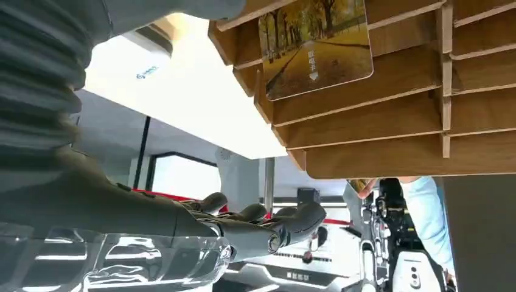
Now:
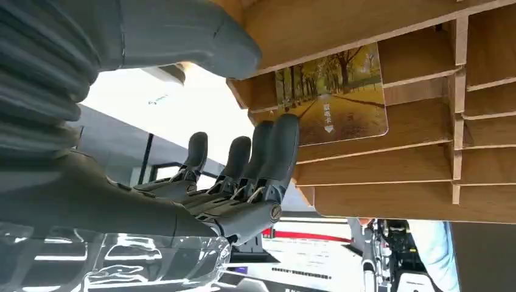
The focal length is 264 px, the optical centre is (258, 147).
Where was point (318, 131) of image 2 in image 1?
[303, 80]
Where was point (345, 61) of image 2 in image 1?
[329, 3]
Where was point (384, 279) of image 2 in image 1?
[384, 260]
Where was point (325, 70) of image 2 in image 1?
[308, 15]
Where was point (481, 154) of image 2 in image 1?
[471, 100]
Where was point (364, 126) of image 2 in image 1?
[348, 70]
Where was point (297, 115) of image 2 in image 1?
[281, 66]
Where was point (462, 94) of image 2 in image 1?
[450, 30]
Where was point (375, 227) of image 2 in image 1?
[373, 210]
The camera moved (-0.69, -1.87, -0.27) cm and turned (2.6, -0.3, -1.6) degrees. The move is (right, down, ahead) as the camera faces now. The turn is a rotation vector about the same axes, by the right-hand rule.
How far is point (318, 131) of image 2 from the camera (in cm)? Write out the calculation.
Same point in image 1: (303, 80)
Lens distortion: small
Without the rotation = (303, 80) rotated by (-2.6, 0.3, 1.6) degrees = (306, 94)
Disparity in y = 94 - 131 = -37 px
Pixels from centre = 94 - 147 = -53 px
Depth = (focal length × move down - pixels from centre × move ahead) / disparity = (264 × (-1.87) - (-53) × (-0.27)) / (-37) = (-493.68 - 14.31) / (-37) = -507.99 / (-37) = 13.7 cm
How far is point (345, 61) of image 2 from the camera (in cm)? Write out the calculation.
Same point in image 1: (329, 3)
Lens distortion: small
Without the rotation = (329, 3) rotated by (-2.6, 0.3, 1.6) degrees = (333, 20)
Disparity in y = 20 - 61 = -41 px
Pixels from centre = 20 - 147 = -127 px
Depth = (focal length × move down - pixels from centre × move ahead) / disparity = (264 × (-1.87) - (-127) × (-0.27)) / (-41) = (-493.68 - 34.29) / (-41) = -527.97 / (-41) = 12.9 cm
